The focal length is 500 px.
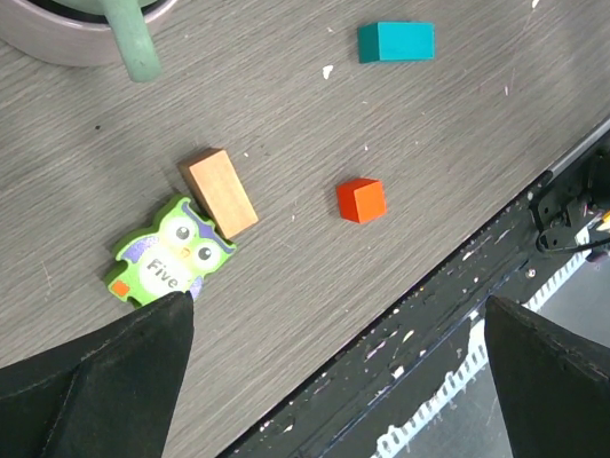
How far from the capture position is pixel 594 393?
3.08 inches

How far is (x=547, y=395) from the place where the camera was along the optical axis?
9.7 cm

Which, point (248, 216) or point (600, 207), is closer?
point (248, 216)

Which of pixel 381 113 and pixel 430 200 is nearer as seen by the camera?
pixel 381 113

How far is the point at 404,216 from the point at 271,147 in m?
0.13

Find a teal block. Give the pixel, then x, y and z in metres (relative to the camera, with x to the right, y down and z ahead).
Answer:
(395,41), at (0.063, -0.129, 0.339)

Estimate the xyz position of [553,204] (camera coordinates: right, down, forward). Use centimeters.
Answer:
(25.0, -2.5, 47.9)

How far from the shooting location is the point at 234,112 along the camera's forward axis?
322mm

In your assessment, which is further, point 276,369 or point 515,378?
point 276,369

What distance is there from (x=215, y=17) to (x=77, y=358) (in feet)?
0.86

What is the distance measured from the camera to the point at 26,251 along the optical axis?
283 mm

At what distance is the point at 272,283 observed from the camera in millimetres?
358

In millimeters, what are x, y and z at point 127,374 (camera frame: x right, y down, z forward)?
(-37, 31, 107)

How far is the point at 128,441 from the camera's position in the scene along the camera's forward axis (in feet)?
0.35

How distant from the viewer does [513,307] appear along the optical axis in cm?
12.2

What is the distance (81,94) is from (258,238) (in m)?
0.14

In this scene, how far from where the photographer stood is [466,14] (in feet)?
1.30

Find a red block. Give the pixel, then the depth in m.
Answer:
(361, 199), 0.350 m

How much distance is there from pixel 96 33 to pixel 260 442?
299mm

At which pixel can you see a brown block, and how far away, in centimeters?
(219,190), 30.1 centimeters
